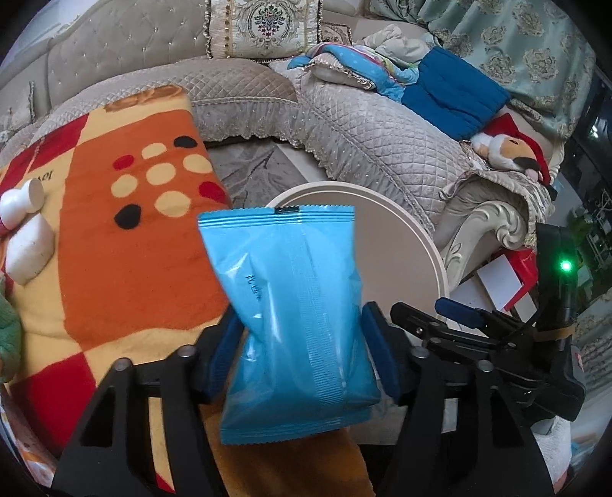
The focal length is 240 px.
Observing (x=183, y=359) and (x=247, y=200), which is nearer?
(x=183, y=359)

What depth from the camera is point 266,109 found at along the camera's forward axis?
3.057 feet

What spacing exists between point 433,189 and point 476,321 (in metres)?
0.468

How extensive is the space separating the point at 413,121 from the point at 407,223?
0.558m

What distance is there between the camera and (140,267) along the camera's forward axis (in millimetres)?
139

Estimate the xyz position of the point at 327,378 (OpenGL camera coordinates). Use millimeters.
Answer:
(10, -54, -88)

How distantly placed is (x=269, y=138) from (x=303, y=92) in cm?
31.8

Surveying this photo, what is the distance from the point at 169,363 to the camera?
65 millimetres

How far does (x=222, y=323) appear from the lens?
0.093m

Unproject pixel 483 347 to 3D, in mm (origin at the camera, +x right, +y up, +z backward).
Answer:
(113, -61, -105)

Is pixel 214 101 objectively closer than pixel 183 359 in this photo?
No

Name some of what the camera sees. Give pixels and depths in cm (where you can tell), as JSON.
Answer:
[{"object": "light blue plastic packet", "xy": [290, 306], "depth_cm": 9.7}, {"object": "round beige bin", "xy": [402, 244], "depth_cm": 35.0}, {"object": "quilted beige sofa", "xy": [363, 129], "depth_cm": 68.8}, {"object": "blue cushion", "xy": [451, 99], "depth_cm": 68.2}, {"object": "plush toy", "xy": [508, 149]}]

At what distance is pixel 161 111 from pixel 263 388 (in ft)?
1.293

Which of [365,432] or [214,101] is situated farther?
[214,101]

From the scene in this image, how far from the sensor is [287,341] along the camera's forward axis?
0.092 m

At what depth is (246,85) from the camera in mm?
807

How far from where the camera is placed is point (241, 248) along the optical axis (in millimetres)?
102

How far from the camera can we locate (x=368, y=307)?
0.106m
